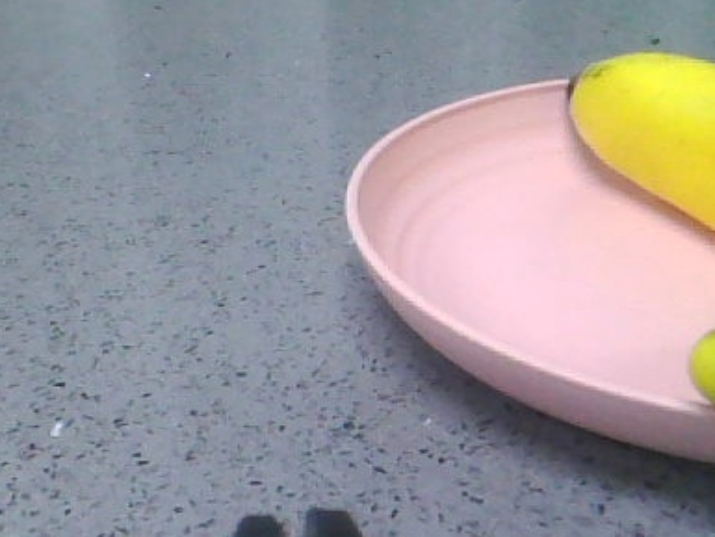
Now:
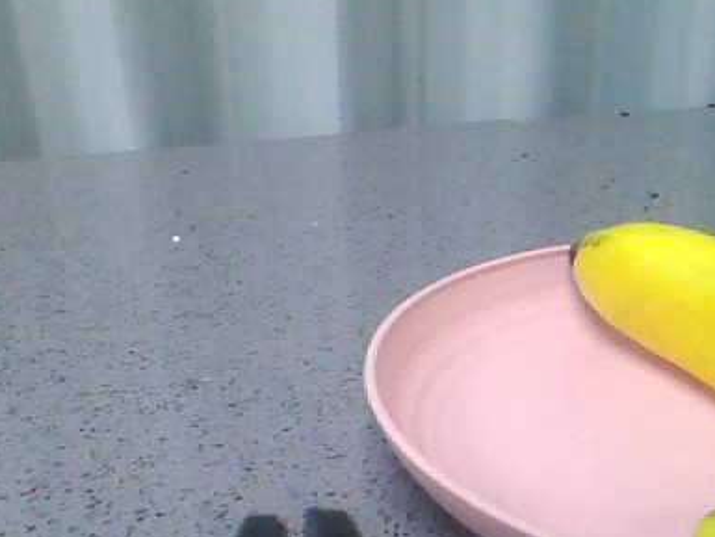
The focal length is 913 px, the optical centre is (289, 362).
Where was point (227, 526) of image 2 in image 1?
[197, 360]
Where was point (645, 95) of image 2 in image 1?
out of view
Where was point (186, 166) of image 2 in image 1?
[159, 2]
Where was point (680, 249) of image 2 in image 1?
[686, 78]
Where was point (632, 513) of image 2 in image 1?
[619, 350]
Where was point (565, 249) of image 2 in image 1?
[562, 84]
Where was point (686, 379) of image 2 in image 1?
[681, 221]
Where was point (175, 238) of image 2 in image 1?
[146, 74]
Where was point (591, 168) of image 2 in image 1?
[590, 12]
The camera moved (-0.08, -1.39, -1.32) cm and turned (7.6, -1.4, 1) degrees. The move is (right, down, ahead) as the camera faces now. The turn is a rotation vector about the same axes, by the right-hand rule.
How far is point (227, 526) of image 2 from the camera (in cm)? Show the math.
Same point in image 1: (197, 360)
Lens distortion: small
Corrected for the turn = (197, 360) rotated by (-7.6, 1.4, -1) degrees = (220, 483)
Disparity in y = 483 − 526 = -43 px
Pixels from centre = 483 − 362 = 121 px
Depth = (focal length × move down − pixels from centre × move ahead) / disparity = (913 × (-1.39) − 121 × (-1.32)) / (-43) = (-1269.07 − (-159.72)) / (-43) = -1109.35 / (-43) = 25.8 cm
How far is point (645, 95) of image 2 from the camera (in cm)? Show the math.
Same point in image 1: out of view, so can't triangulate
Depth by eye ≈ 67.0 cm
